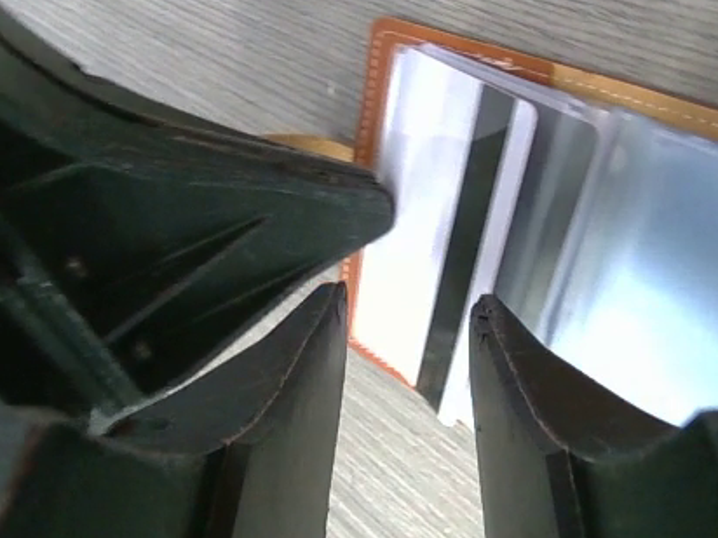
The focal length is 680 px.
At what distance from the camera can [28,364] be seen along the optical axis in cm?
14.5

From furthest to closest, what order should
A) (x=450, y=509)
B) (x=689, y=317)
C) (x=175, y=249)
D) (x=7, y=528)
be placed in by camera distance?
(x=450, y=509) → (x=175, y=249) → (x=689, y=317) → (x=7, y=528)

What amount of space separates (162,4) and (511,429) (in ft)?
0.76

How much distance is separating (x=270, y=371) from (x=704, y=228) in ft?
0.30

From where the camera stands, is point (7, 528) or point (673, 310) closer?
point (7, 528)

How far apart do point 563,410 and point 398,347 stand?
122 mm

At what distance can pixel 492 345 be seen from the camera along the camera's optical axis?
10.9 centimetres

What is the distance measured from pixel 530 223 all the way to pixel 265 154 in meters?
0.07

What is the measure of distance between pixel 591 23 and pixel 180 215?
0.330 ft

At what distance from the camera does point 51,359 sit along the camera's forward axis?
14.5 cm

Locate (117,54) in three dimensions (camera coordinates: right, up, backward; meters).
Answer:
(-0.101, 0.090, -0.289)

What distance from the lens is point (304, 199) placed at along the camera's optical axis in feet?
0.55

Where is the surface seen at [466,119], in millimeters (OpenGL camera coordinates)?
(26, 37, -164)

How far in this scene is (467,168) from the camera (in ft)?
0.55

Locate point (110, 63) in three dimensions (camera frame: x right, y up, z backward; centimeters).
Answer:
(-10.5, 8.8, -29.4)

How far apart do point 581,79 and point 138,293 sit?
110 mm

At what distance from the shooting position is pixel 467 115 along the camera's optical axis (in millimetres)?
164

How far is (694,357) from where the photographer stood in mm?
138

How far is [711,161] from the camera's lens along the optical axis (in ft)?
0.42

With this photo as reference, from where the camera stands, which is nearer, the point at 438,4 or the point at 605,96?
the point at 605,96

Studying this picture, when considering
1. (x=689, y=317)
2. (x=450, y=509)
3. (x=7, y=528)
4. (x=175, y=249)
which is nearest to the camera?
(x=7, y=528)

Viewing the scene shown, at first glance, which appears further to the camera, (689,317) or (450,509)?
(450,509)

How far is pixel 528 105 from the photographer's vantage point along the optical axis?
15.2 centimetres
